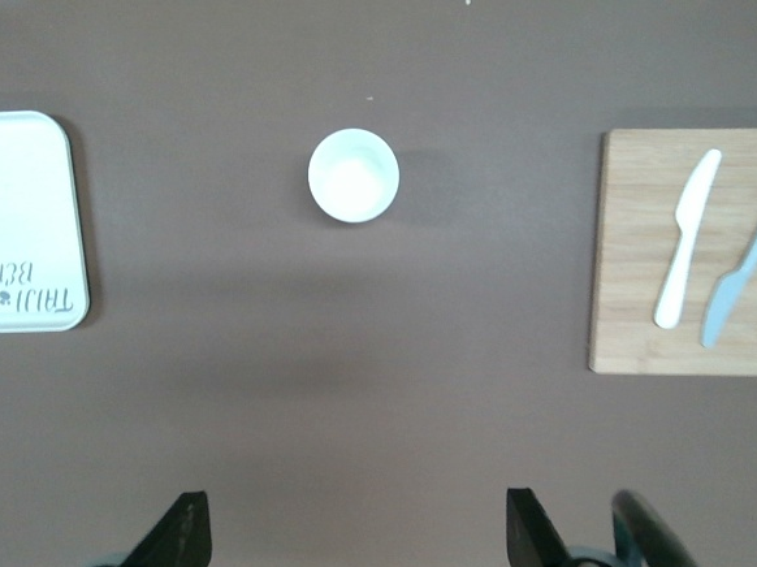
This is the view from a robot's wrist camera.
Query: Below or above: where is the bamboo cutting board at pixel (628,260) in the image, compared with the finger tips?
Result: above
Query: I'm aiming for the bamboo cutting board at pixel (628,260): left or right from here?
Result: right
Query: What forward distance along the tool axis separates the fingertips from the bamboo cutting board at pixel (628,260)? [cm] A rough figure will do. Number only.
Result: 33
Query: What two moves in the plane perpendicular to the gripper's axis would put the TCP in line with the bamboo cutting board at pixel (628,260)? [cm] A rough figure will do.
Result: 25 right; 7 up
